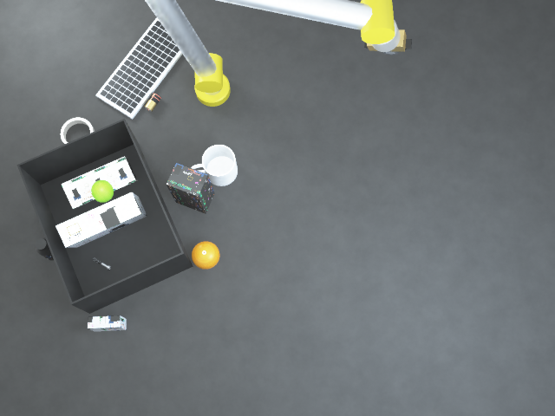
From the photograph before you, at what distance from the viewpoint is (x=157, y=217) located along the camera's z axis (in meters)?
2.022

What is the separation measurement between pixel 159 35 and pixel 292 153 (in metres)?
0.535

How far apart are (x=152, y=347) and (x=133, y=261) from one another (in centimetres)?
23.8

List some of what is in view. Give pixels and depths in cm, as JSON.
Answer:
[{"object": "mug", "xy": [218, 165], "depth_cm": 205.8}]

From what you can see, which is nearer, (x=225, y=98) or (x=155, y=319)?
(x=155, y=319)

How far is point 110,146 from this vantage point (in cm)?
203.0

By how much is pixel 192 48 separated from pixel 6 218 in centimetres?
72.0

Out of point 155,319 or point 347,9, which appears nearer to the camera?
point 347,9

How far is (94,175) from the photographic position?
197.3 cm

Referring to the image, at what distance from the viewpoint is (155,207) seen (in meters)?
2.029

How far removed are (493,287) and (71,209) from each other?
46.03 inches

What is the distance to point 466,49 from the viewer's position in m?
2.143

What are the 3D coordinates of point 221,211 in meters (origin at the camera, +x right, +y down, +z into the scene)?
(-0.155, 0.008, 2.026)

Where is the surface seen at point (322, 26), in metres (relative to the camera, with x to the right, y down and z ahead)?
(0.132, -0.539, 2.173)

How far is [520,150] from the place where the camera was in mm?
2056

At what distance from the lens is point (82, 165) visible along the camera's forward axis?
2062 mm

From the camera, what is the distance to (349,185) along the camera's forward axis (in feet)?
6.687

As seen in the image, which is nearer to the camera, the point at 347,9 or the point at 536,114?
the point at 347,9
